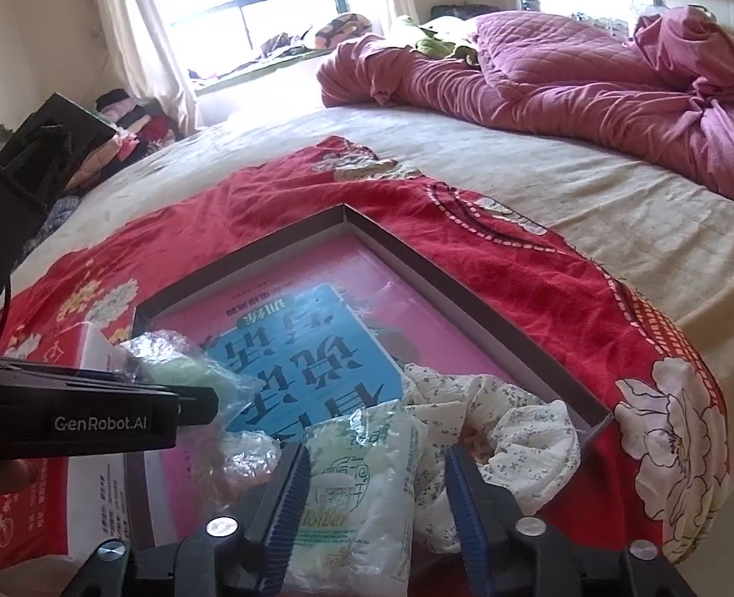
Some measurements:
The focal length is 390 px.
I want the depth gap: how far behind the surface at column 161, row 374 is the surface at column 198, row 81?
234.9 centimeters.
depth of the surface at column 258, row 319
30.4 centimeters.
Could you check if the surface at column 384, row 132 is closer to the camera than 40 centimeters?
No.
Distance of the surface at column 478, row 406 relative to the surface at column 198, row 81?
328.5 centimeters.
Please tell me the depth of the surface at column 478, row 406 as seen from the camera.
16.7 centimeters.
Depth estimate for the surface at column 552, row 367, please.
17.4 centimeters.
